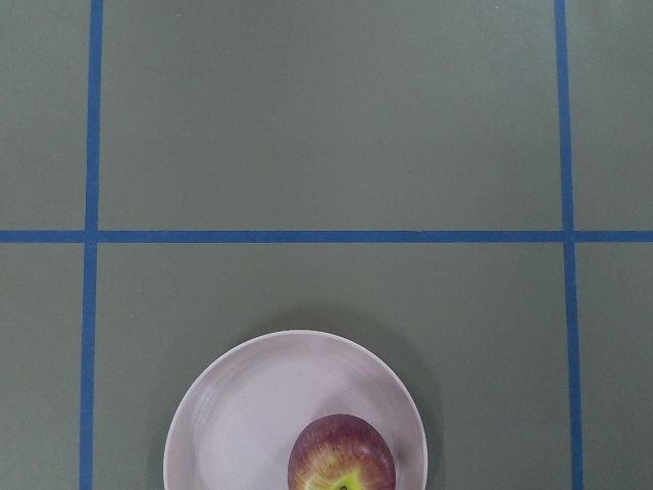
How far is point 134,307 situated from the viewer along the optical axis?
38.4cm

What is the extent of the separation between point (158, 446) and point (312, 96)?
314 millimetres

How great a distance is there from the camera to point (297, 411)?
0.382 metres

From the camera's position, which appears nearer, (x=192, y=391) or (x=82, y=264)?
(x=192, y=391)

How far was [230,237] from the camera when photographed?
39.2cm

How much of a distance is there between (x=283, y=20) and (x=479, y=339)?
0.319m

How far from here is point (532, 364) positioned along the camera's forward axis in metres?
0.403

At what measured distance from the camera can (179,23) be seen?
399 millimetres

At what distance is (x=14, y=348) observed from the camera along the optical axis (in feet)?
1.230

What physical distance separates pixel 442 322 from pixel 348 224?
0.376ft

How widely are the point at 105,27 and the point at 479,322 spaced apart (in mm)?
400

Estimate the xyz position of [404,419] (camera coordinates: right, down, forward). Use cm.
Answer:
(6.2, 13.6, 37.6)

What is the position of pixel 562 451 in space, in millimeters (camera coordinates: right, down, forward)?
(201, 174, 401)

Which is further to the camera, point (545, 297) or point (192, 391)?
point (545, 297)

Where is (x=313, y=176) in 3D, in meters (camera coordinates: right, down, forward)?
(-0.011, -0.060, 0.399)

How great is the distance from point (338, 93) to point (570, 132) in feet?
0.682

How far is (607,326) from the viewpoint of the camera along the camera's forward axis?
16.13 inches

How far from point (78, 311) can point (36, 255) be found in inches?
2.22

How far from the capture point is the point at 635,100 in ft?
1.386

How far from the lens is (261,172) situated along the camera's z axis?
0.397 m

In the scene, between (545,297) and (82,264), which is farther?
(545,297)
